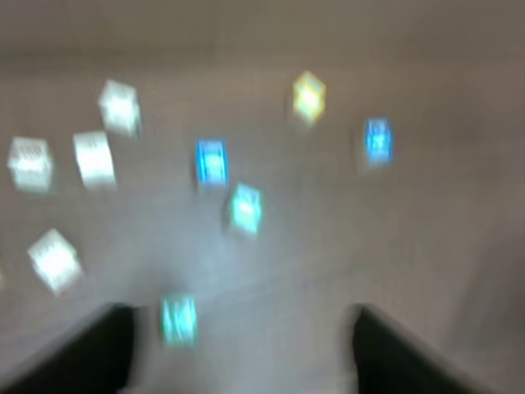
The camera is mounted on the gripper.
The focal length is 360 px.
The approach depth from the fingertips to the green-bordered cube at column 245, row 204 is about 24 centimetres.
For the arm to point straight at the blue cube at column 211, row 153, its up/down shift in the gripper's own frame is 4 centimetres down.
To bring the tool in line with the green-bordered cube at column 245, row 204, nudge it right.
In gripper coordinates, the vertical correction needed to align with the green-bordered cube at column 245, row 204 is 8 centimetres down.
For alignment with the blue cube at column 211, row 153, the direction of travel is left.
